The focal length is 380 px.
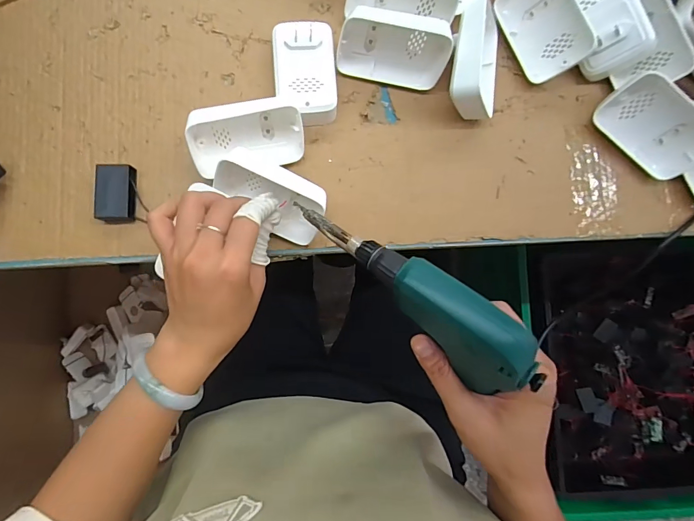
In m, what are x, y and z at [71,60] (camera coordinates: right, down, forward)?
(-0.260, -0.189, 0.327)

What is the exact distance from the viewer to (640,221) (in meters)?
0.393

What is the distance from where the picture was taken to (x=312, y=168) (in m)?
0.349

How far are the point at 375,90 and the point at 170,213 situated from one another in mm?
227

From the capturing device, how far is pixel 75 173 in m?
0.322

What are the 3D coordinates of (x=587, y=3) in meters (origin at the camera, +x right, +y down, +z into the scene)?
(0.218, -0.236, 0.356)

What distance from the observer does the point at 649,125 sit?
377 mm

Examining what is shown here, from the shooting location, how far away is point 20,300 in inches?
32.77

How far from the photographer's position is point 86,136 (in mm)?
325

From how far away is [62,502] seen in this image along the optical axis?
0.268 m

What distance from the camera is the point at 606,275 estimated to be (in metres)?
0.798

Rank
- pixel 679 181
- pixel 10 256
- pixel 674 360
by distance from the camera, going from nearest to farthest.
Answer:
pixel 10 256 < pixel 679 181 < pixel 674 360

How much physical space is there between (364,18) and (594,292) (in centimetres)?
75.5

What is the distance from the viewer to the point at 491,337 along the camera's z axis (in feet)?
0.713

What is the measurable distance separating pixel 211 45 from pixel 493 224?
319mm

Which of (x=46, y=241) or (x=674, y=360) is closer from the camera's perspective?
(x=46, y=241)

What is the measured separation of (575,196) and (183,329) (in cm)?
37.4

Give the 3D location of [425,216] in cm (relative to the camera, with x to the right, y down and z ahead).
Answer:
(7.3, -4.2, 36.7)

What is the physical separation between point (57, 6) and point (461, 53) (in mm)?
380

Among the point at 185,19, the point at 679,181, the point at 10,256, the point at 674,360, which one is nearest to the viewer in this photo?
the point at 10,256

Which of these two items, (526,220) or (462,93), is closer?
(462,93)

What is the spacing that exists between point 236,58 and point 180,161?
0.114 m
